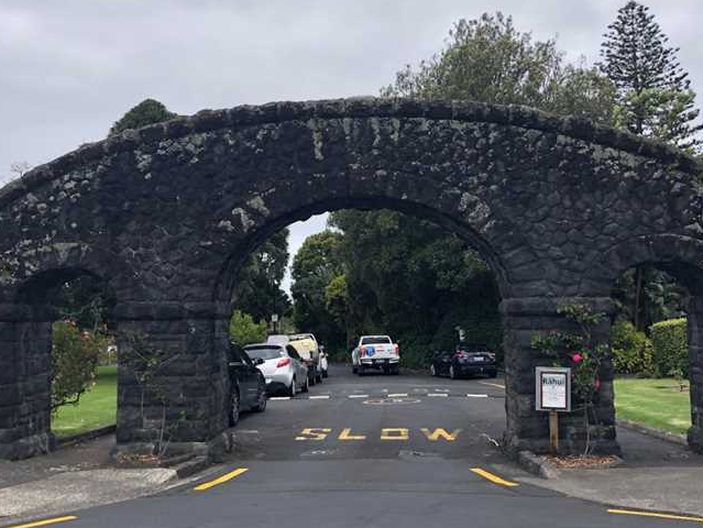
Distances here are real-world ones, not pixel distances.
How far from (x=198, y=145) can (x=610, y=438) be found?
25.2 feet

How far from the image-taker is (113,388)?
1027 inches

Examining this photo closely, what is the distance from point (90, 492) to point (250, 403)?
841 cm

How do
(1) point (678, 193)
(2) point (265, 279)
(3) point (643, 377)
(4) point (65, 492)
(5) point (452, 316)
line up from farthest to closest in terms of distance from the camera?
1. (2) point (265, 279)
2. (5) point (452, 316)
3. (3) point (643, 377)
4. (1) point (678, 193)
5. (4) point (65, 492)

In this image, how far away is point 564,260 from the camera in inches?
433

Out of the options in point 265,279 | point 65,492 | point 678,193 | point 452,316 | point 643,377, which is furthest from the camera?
point 265,279

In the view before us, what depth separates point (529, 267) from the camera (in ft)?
36.2

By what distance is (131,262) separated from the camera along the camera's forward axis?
37.7 ft

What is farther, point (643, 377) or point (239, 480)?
point (643, 377)

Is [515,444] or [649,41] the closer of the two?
[515,444]

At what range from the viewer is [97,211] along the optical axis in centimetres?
1154

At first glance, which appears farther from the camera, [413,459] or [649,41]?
[649,41]

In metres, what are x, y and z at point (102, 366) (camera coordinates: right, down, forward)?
(-12.85, 5.32, 38.45)

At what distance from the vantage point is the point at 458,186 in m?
11.2

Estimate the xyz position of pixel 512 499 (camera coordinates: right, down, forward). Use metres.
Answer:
(1.81, 2.66, 8.19)

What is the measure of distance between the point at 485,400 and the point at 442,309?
19.2 meters

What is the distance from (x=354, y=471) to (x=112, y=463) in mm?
3626

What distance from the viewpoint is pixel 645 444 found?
12334mm

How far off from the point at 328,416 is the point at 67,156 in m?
8.70

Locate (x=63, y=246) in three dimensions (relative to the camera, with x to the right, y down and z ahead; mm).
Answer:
(-4461, -266, 11514)

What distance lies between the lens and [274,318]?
57555 mm

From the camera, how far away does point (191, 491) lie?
29.9ft

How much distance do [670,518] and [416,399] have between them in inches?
544
